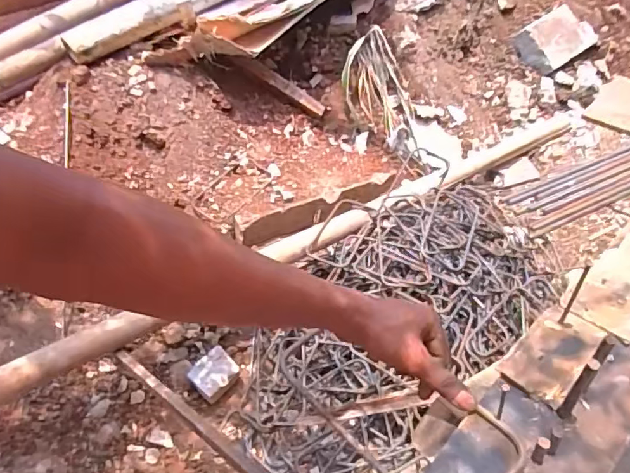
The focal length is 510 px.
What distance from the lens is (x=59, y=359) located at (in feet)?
3.299

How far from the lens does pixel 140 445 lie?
1.150 m

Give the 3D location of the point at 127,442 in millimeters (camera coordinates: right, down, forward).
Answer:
(-424, 466, 1151)

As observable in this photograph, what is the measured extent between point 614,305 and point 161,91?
1.348 m

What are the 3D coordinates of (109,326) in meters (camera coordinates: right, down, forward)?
(-0.427, 0.186, 1.054)

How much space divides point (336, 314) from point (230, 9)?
1497 mm

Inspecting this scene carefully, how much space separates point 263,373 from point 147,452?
12.54 inches

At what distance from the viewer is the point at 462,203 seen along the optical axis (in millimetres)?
1526

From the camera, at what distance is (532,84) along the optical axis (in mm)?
2222

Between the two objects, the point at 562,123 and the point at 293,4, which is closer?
the point at 293,4

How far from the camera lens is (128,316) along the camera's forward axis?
1067mm

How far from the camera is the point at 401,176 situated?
1.755m

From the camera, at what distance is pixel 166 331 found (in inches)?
49.71

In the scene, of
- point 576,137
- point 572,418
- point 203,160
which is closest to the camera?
point 572,418

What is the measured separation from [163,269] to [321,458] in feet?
3.165

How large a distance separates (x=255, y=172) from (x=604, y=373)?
117.5cm

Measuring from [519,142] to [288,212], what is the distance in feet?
3.593

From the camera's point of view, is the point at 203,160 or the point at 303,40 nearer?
the point at 203,160

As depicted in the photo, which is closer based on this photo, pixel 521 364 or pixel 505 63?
pixel 521 364

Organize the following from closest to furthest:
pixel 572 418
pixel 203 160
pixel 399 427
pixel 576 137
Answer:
pixel 572 418 → pixel 399 427 → pixel 203 160 → pixel 576 137

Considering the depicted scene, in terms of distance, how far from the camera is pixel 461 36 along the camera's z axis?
2.160 m

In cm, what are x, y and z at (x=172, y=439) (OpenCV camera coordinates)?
(-33.1, 46.9, 117.5)

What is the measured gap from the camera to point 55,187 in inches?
11.98
